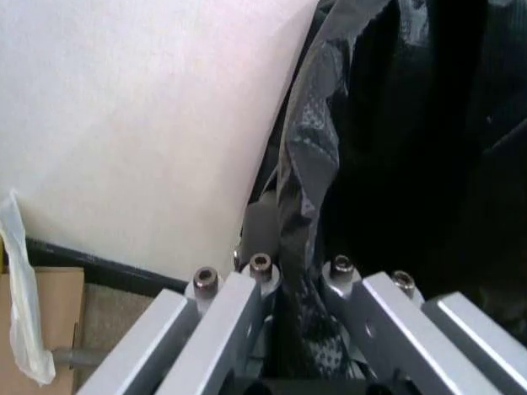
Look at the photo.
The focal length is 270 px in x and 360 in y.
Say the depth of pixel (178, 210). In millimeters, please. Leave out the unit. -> 409
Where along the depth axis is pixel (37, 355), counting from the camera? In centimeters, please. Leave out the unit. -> 31.0
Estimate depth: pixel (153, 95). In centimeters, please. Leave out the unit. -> 31.8
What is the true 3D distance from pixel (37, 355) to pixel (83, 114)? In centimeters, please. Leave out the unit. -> 21.7
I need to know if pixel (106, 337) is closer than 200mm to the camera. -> no
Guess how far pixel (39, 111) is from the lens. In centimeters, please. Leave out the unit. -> 31.4
